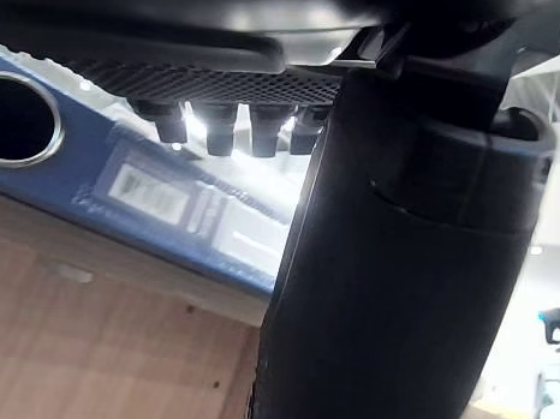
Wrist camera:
quick q: pixel <278, 370> farther from cam than pixel <106, 229>? (yes/no)
=> No.
From pixel <95, 346>, how far is pixel <345, 168> (centimeters)? No need to be exact. Don't use digits.
=> Forty-four centimetres.
Work out whether pixel <95, 346> or pixel <216, 66> is the more distant one.
=> Pixel <95, 346>.
How far does the camera sit from pixel <345, 168> (centimeters)? No need to be exact. Don't use digits.
=> Five centimetres.
Where along the depth axis is pixel <480, 249>, counting from the camera (centimeters)? No need to be exact. Don't use digits.
=> Five centimetres.
Pixel <480, 249> is how far from pixel <278, 370> (centimeters)? No need to be exact. Don't use digits.
=> Four centimetres.
